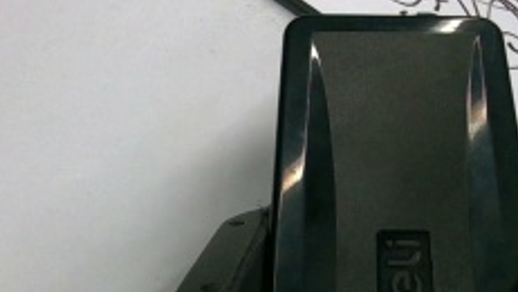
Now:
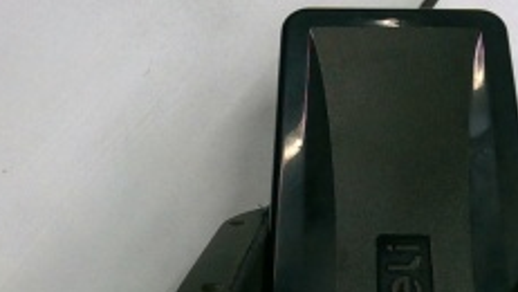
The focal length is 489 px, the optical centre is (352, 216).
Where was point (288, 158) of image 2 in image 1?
moved
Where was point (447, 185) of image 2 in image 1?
moved
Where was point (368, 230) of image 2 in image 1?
moved
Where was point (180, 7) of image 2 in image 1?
out of view
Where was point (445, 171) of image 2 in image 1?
moved
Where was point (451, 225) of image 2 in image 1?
moved
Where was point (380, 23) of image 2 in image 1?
moved
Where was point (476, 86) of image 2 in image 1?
moved
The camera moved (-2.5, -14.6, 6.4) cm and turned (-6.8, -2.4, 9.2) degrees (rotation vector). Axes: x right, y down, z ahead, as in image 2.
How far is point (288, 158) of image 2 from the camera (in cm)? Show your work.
Match in image 1: it moved, so can't triangulate
Depth by eye ~ 8.7 cm
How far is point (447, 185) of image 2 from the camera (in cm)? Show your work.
Match in image 1: it moved, so can't triangulate
Depth by eye ~ 8.5 cm
